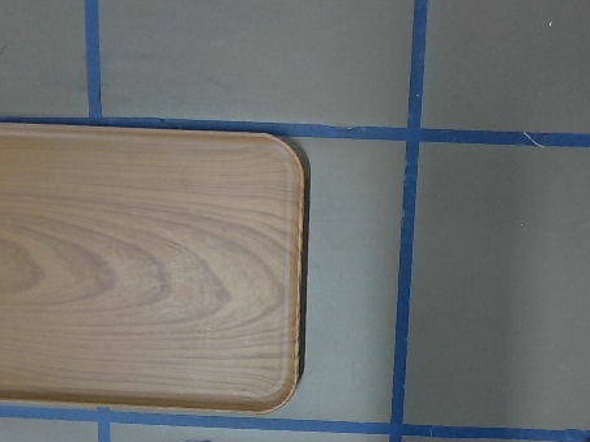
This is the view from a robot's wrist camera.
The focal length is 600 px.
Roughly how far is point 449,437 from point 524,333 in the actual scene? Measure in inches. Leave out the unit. 4.2
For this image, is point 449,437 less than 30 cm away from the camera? no
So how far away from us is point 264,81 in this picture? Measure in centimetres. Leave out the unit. 46.1
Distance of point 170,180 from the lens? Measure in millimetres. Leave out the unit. 479
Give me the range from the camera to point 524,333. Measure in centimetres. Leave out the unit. 46.6
